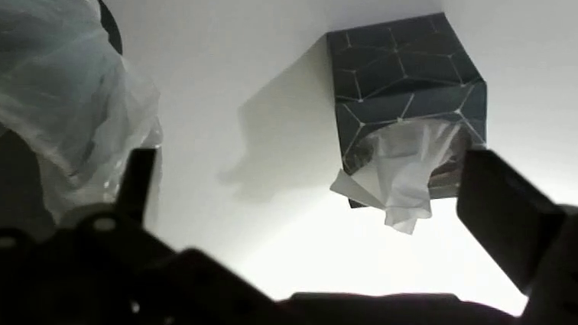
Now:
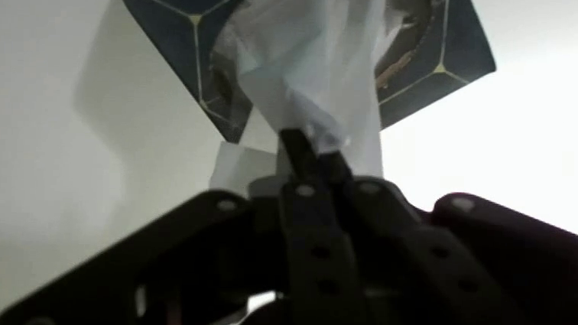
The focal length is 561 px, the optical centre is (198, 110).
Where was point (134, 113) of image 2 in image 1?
[269, 125]
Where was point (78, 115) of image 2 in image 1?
[238, 114]
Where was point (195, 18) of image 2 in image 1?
[362, 124]
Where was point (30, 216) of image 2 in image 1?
[176, 158]
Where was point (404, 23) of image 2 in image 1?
[451, 159]
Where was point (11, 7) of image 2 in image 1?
[236, 47]
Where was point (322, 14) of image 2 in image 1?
[420, 149]
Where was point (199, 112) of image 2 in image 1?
[306, 139]
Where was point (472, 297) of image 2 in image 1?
on the gripper
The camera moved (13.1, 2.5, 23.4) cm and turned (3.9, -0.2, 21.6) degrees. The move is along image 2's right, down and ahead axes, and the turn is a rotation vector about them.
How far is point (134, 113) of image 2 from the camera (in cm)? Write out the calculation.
Same point in image 1: (269, 125)
Lens distortion: small
Corrected for the turn = (269, 125) rotated by (-3.9, 0.2, -21.6) degrees = (279, 135)
Disparity in x = 279 - 134 = 145 px
Pixels from centre = 279 - 198 = 81 px
Depth = (focal length · move right - pixels from centre · move ahead) / disparity = (561 · 13.1 - 81 · 23.4) / 145 = (7349.1 - 1895.4) / 145 = 5453.7 / 145 = 37.6 cm
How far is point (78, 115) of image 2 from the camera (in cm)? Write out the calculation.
Same point in image 1: (238, 114)
Lens distortion: small
Corrected for the turn = (238, 114) rotated by (-3.9, 0.2, -21.6) degrees = (246, 136)
Disparity in x = 246 - 78 = 168 px
Pixels from centre = 246 - 198 = 48 px
Depth = (focal length · move right - pixels from centre · move ahead) / disparity = (561 · 13.1 - 48 · 23.4) / 168 = (7349.1 - 1123.2) / 168 = 6225.9 / 168 = 37.1 cm
